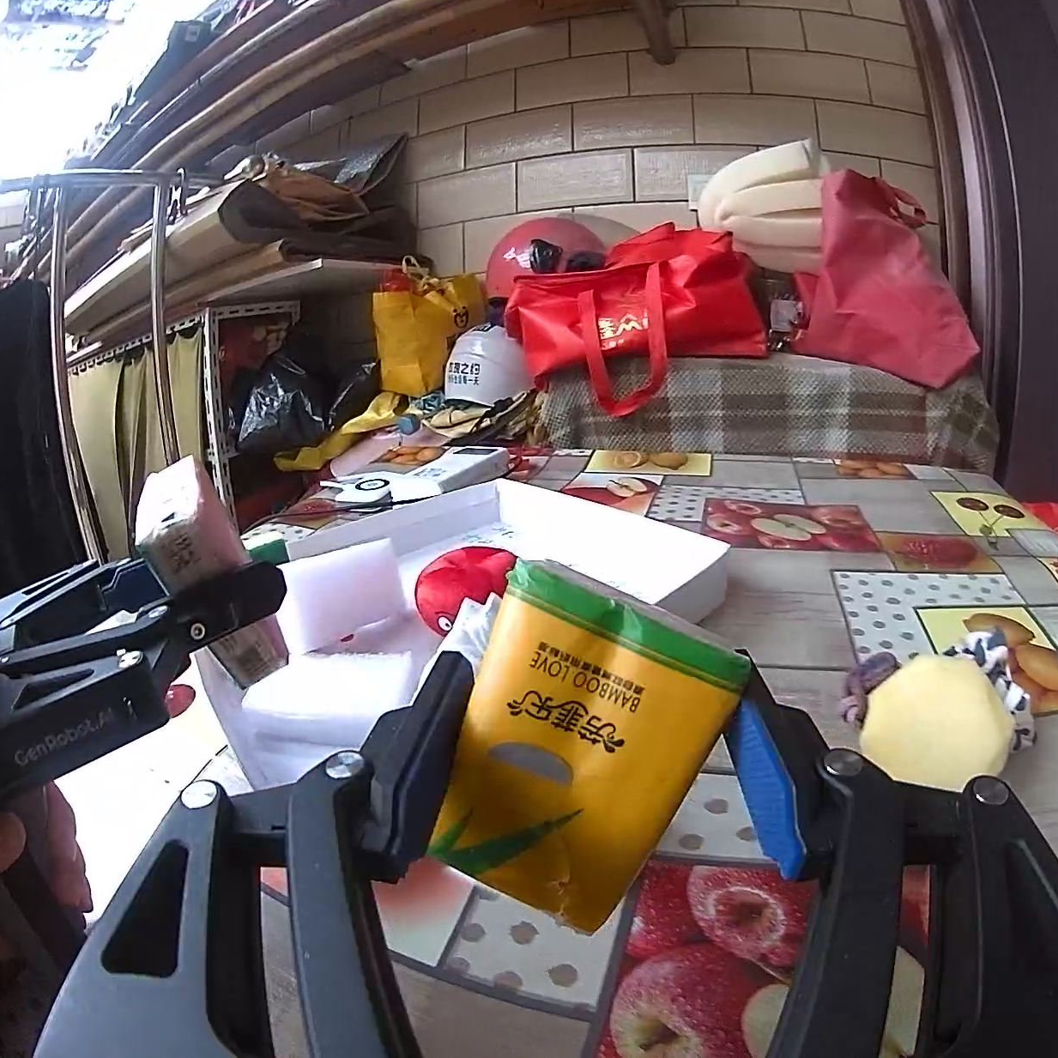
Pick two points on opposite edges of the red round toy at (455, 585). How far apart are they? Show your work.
Actual size: about 6.4 cm
Edges: (417, 612), (506, 550)
Size in pixels = sqrt((506 - 417)^2 + (612 - 550)^2) = 108 px
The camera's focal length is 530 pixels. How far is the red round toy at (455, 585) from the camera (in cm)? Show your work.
Depth = focal length * actual size / size in pixels = 530 * 6.4 / 108 = 31.4 cm
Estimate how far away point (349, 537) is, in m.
0.394
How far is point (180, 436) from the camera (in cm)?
93.1
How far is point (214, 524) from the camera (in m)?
0.134
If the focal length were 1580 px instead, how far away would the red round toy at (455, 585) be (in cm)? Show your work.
Depth = focal length * actual size / size in pixels = 1580 * 6.4 / 108 = 93.6 cm
